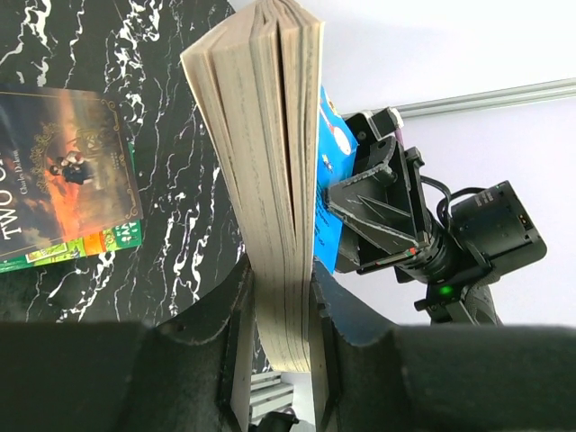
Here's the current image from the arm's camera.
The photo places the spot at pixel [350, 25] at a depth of twenty-eight inches.
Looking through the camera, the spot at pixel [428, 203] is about thirty-four inches away.
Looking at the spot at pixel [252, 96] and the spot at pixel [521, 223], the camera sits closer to the spot at pixel [252, 96].
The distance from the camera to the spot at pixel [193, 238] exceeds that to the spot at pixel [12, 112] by eleven inches.
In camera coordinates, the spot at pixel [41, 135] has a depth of thirteen inches.
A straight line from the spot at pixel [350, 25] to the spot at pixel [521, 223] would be twenty-three inches long.
